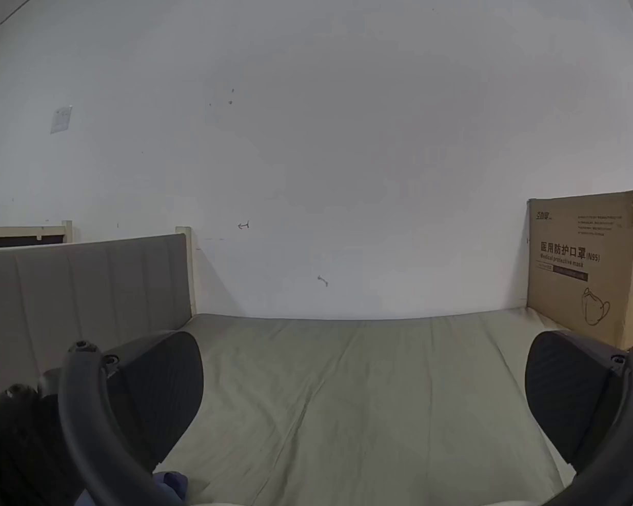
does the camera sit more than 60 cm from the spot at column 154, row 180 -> yes
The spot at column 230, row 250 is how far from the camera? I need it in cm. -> 123.7 cm
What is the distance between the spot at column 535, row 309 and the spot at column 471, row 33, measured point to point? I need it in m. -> 1.334 m
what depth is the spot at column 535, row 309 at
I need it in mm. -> 1023 mm
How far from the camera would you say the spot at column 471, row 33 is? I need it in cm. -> 95.9 cm
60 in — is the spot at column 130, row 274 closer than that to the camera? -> yes
